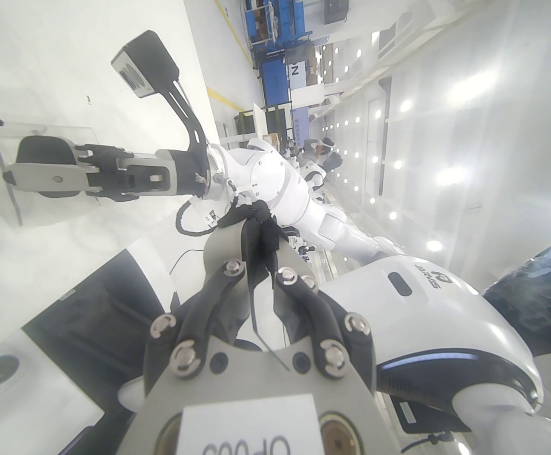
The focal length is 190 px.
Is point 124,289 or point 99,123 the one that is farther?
point 124,289

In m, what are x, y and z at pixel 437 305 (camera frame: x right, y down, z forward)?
(0.319, 0.146, 0.355)

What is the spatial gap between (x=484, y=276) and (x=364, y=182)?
3.86 meters

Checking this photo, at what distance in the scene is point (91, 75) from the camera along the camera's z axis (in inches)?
11.28

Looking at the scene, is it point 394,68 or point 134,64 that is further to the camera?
point 394,68

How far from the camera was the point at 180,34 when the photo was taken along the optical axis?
1.815ft

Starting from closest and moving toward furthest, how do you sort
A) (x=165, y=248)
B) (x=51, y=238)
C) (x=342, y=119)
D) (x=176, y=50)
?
(x=51, y=238) → (x=176, y=50) → (x=165, y=248) → (x=342, y=119)

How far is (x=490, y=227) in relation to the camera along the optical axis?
11.352 feet

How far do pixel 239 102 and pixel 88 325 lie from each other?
13.223 ft

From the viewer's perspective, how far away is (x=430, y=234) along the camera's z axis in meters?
4.54

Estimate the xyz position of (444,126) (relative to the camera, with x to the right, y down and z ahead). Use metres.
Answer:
(3.731, -2.058, 3.988)

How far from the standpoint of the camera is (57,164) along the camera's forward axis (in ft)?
0.56

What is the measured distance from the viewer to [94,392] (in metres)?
0.51

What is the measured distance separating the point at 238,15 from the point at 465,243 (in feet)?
21.42

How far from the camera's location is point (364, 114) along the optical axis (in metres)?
6.05

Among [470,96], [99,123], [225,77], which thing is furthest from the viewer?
[470,96]

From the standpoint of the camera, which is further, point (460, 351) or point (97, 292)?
point (97, 292)

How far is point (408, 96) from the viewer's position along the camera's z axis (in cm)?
467.5

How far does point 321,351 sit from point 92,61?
18.18 inches

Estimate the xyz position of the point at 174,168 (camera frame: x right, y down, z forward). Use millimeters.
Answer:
(-99, -63, 212)

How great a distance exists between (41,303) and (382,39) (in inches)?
282.35

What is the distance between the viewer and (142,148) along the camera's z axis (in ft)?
1.21

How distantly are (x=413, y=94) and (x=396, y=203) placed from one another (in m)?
2.64
